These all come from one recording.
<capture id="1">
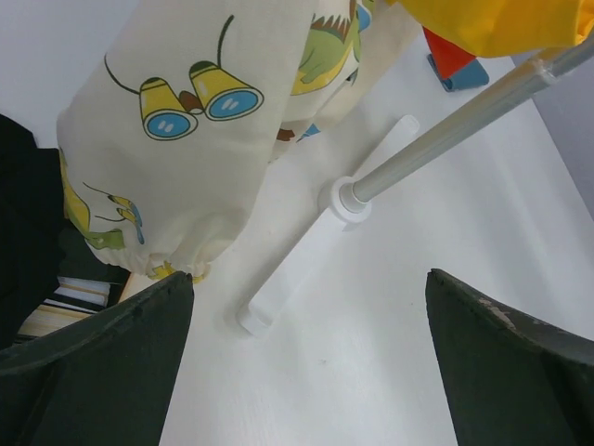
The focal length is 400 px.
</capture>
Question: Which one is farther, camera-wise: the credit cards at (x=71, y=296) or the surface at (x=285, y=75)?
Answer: The credit cards at (x=71, y=296)

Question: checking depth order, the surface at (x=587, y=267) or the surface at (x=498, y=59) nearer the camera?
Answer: The surface at (x=587, y=267)

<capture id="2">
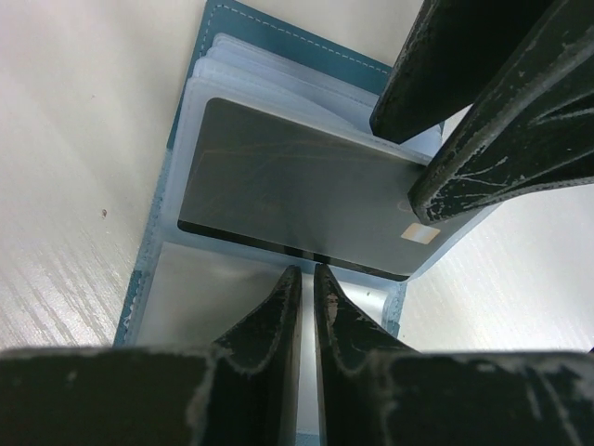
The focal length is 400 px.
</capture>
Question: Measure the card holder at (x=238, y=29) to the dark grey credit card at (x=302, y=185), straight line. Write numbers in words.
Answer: Seven centimetres

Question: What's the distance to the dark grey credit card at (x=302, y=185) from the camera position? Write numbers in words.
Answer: Twelve centimetres

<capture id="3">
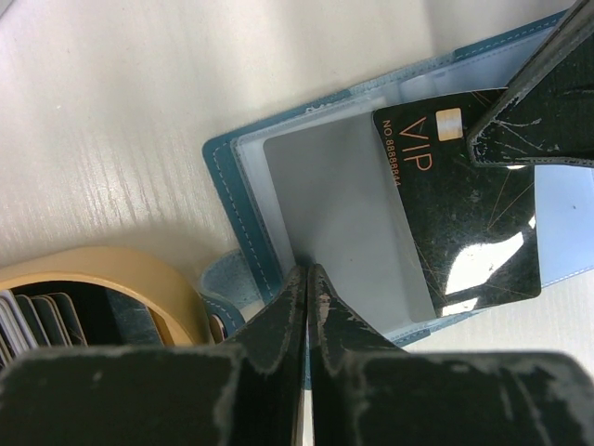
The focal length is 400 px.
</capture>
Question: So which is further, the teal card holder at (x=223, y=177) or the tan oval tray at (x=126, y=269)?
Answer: The teal card holder

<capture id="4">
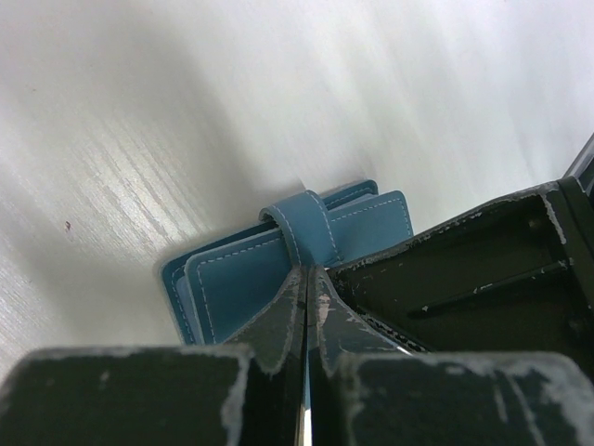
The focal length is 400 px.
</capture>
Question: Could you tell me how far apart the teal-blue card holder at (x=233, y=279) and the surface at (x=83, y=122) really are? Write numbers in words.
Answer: Seven centimetres

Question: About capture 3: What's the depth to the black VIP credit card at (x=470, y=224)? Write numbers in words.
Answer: Fifteen centimetres

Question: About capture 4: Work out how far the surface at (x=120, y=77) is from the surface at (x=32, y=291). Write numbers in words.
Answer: Seven centimetres

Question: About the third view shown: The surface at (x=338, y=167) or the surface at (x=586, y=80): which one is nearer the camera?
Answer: The surface at (x=586, y=80)

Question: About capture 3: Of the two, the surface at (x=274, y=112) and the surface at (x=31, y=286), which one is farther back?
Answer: The surface at (x=274, y=112)

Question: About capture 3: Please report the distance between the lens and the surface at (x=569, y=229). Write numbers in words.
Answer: Sixteen centimetres

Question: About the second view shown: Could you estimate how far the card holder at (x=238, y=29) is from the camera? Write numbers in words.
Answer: Fifteen centimetres

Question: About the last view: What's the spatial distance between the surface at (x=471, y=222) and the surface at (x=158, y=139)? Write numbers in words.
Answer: Ten centimetres

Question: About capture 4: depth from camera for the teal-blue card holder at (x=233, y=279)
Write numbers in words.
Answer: Fourteen centimetres

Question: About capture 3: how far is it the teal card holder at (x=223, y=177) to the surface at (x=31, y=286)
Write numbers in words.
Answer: Seven centimetres

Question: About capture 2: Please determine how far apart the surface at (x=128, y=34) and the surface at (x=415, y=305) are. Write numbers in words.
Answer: Fifteen centimetres

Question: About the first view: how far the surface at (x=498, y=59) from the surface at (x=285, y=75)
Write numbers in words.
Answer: Seventy-eight centimetres

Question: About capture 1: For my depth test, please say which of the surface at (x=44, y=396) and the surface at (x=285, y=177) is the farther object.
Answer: The surface at (x=285, y=177)

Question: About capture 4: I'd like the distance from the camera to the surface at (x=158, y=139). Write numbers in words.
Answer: Fourteen centimetres

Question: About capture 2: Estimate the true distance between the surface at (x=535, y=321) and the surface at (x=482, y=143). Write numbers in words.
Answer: Fourteen centimetres

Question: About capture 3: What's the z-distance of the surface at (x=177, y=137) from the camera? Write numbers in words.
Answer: Fourteen centimetres

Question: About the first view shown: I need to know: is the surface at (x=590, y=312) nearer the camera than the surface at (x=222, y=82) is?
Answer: No

